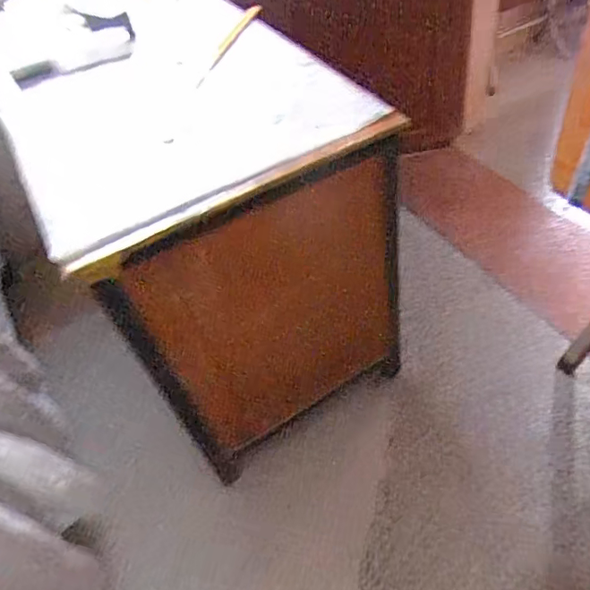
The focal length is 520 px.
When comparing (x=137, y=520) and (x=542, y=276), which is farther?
(x=542, y=276)

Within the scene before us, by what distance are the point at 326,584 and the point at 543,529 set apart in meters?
0.545

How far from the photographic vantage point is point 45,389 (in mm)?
1336

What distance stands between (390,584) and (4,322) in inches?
46.38

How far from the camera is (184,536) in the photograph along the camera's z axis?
1268 millimetres

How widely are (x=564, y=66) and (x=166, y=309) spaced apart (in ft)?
7.162

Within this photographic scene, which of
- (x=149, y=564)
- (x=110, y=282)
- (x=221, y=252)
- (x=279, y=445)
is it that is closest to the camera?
(x=110, y=282)

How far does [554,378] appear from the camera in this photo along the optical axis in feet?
4.668

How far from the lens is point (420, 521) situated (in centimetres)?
123.0

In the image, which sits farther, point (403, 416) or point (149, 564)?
point (403, 416)

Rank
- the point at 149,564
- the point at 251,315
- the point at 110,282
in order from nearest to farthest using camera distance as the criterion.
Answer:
the point at 110,282 < the point at 251,315 < the point at 149,564

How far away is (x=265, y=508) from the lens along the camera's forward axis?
134.9 cm

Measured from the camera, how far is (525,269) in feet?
5.620

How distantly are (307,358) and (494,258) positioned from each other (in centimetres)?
84.9

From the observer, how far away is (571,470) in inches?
49.57

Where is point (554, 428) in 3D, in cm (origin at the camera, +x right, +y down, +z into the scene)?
(69.1, 35.5, 133.4)

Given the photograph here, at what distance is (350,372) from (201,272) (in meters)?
0.619

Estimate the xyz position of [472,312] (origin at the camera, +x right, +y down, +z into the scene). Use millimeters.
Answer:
(574, 58, 1633)

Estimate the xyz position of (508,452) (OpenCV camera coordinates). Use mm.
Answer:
(554, 409, 1314)

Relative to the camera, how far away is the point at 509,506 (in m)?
1.224

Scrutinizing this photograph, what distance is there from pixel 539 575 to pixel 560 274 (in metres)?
0.954

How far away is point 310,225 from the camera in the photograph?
96.5 centimetres

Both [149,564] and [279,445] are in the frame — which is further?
[279,445]
